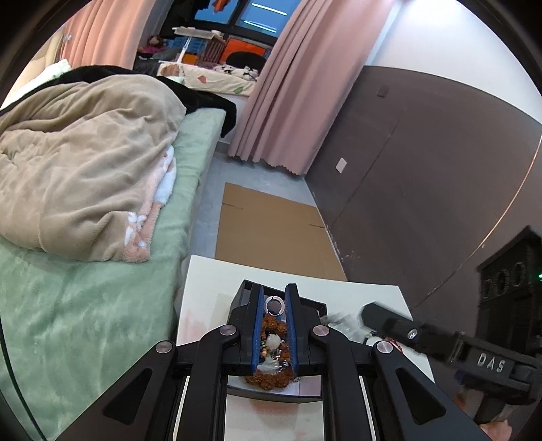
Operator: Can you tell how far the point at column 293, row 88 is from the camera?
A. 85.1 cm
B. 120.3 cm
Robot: B
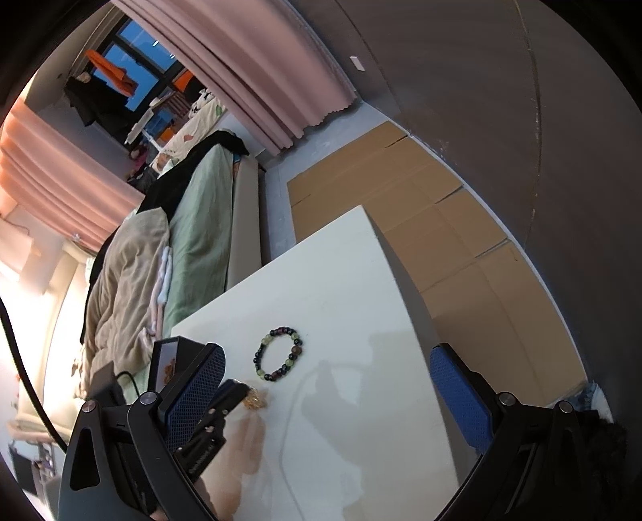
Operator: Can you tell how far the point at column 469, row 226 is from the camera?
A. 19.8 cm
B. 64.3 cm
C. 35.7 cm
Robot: B
